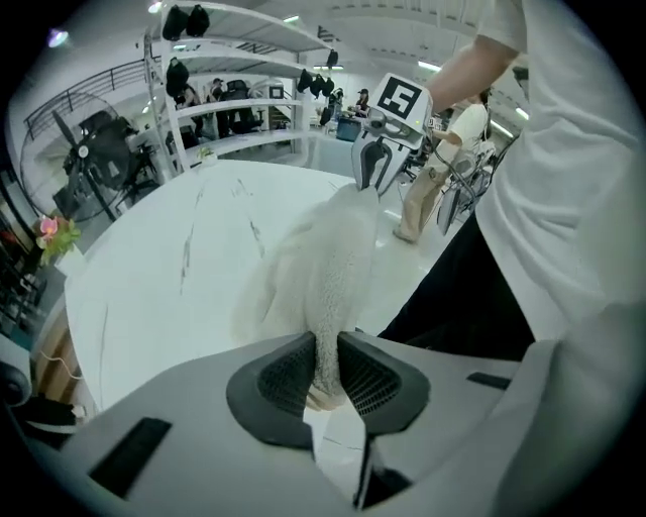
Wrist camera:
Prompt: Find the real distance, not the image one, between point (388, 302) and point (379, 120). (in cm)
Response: It comes to 108.1 cm.

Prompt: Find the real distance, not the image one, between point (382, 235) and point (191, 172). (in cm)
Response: It comes to 155.1 cm.

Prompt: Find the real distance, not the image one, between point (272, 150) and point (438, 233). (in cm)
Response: It comes to 279.0 cm.

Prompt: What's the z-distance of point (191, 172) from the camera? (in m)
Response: 0.409 m, roughly.

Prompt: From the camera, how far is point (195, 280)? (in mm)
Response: It's about 170 mm away.

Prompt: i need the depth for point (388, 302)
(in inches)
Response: About 40.9 in.

